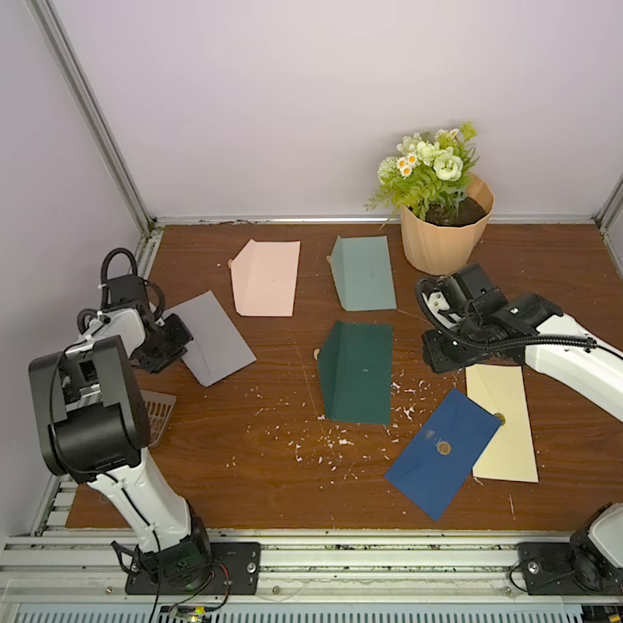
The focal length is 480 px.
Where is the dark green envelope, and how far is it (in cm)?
(356, 357), 99.9 cm
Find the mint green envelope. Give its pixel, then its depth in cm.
(362, 266), 113.6 cm
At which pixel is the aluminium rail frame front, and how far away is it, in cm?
(297, 568), 76.6 cm
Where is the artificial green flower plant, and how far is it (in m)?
(426, 176), 0.900 m
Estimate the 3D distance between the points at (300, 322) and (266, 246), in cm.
25.1
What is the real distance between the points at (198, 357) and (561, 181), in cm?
92.6
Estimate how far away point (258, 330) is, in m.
1.04
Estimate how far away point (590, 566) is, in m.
0.64
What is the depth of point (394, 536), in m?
0.79
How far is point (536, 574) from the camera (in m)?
0.74
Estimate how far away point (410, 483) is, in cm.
83.1
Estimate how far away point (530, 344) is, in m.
0.56
